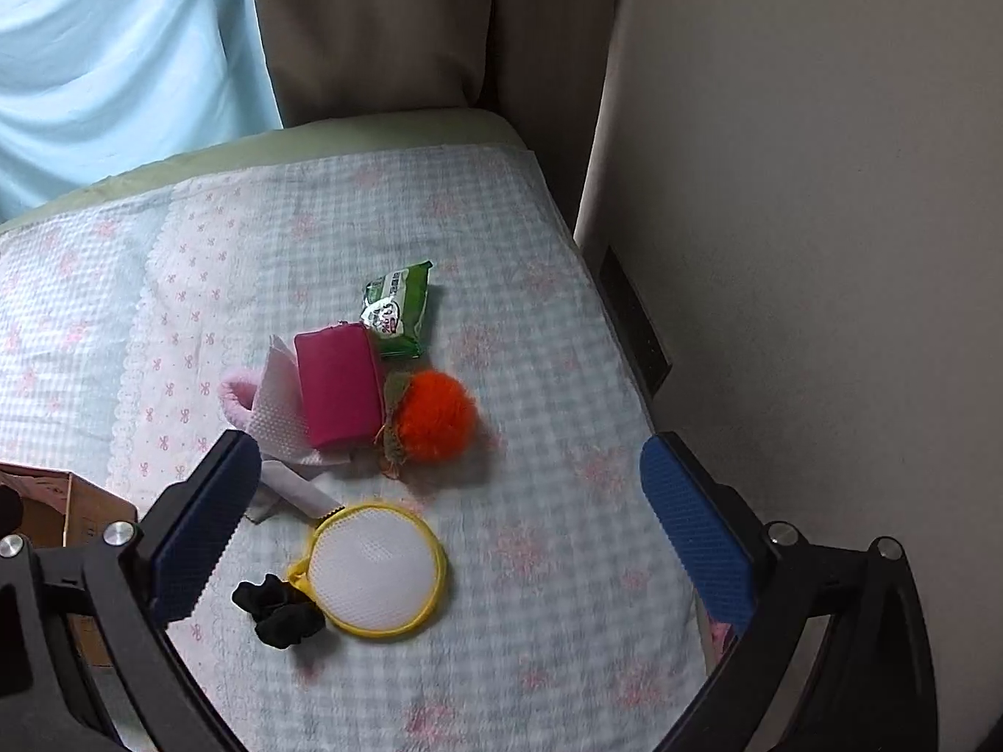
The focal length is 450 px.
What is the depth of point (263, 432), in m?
0.34
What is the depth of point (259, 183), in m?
0.60
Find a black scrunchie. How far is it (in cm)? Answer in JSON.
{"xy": [281, 611], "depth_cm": 25.8}
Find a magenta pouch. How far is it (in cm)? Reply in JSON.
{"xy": [340, 387], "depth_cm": 36.0}
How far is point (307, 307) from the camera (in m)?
0.47
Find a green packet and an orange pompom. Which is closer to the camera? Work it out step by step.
Green packet: at (399, 306), depth ~ 41.2 cm
Orange pompom: at (439, 416), depth ~ 33.4 cm
Compare the depths: 33.4 < 41.2
Closer to the camera: orange pompom
